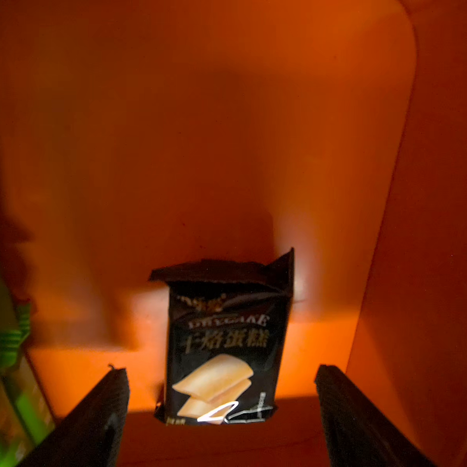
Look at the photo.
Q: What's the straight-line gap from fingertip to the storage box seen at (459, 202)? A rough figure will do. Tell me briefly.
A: 0.09 meters in a straight line.
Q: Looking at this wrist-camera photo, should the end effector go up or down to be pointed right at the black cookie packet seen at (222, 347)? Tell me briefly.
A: Up, as the camera sees it.
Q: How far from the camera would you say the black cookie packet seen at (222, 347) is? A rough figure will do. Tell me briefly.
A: Estimated at 0.09 meters.
